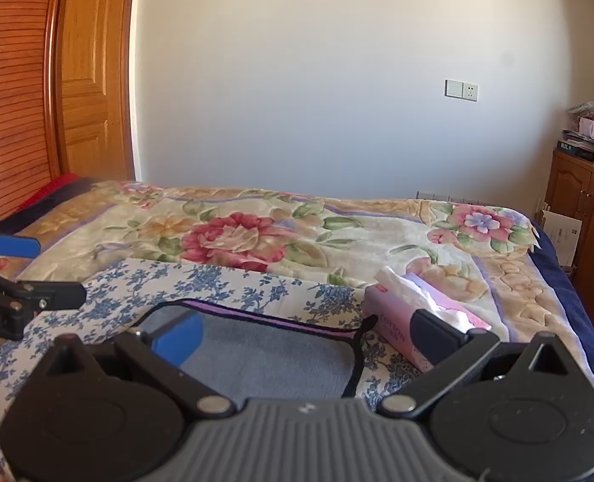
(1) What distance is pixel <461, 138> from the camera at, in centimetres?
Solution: 137.4 cm.
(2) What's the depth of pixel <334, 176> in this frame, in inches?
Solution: 64.5 in.
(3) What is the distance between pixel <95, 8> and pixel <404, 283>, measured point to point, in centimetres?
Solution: 209.1 cm.
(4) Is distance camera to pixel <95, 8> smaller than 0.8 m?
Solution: Nope.
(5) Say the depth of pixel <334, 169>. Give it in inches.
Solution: 63.9 in.
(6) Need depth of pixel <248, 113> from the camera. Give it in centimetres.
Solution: 160.6 cm.
